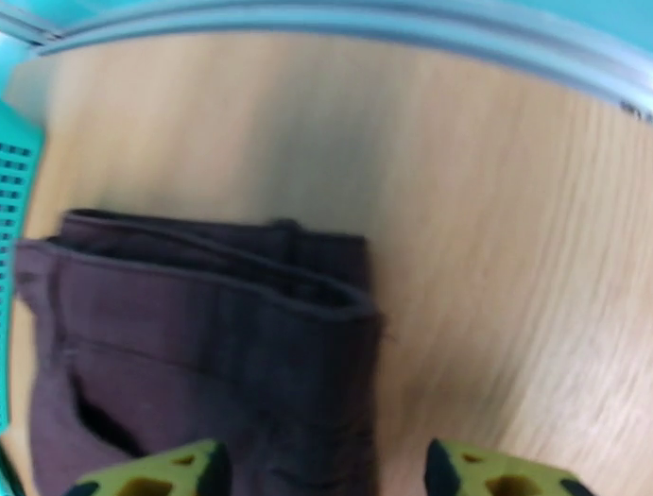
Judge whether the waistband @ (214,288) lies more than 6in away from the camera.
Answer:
no
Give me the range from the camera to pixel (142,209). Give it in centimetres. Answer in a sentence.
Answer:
The z-distance from the camera to pixel (142,209) is 17.3cm.
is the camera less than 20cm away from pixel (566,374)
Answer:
yes
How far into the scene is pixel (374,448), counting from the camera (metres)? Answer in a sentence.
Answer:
Looking through the camera, pixel (374,448) is about 0.118m away.
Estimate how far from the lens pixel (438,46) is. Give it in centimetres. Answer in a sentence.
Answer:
The camera sees pixel (438,46) at a depth of 14.1cm.
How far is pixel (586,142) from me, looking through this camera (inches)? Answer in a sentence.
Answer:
Pixel (586,142) lies at roughly 4.0in from the camera.
